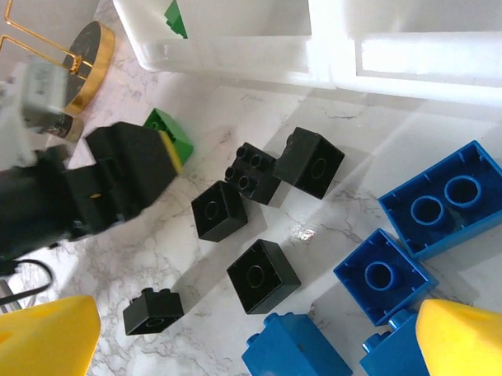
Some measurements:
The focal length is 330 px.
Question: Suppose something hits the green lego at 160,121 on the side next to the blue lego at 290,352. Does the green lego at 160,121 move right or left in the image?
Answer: left

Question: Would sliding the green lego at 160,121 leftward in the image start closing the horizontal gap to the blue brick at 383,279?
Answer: no

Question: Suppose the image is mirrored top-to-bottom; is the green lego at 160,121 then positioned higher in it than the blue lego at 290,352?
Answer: no

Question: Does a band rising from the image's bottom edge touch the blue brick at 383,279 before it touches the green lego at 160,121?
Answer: yes

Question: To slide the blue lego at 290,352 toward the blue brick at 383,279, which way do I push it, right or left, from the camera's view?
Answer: right

